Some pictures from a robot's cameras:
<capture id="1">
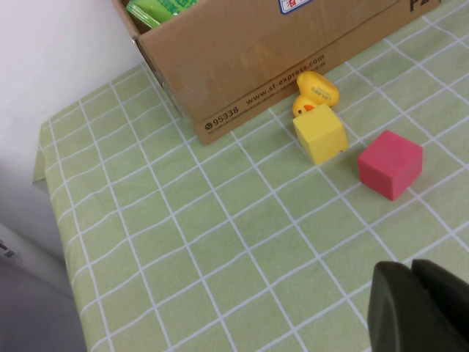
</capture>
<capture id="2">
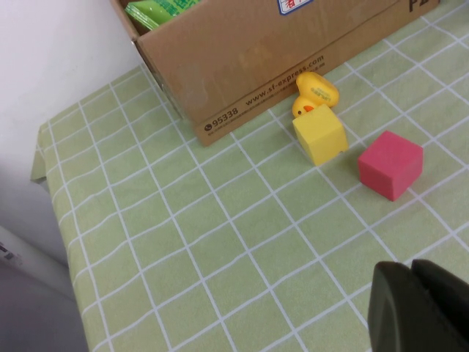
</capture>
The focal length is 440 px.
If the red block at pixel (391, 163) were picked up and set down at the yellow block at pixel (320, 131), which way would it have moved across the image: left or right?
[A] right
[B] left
B
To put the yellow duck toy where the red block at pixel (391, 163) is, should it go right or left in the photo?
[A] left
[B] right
B
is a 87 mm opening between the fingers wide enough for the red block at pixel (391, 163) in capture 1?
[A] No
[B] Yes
B
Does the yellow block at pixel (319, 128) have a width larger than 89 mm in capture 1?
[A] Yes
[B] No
B
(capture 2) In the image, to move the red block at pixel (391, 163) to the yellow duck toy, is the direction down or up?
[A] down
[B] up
B
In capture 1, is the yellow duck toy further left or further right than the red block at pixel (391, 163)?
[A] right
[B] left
B
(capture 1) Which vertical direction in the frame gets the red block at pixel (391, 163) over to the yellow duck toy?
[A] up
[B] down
A
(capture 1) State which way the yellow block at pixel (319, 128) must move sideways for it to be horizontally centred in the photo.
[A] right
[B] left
B
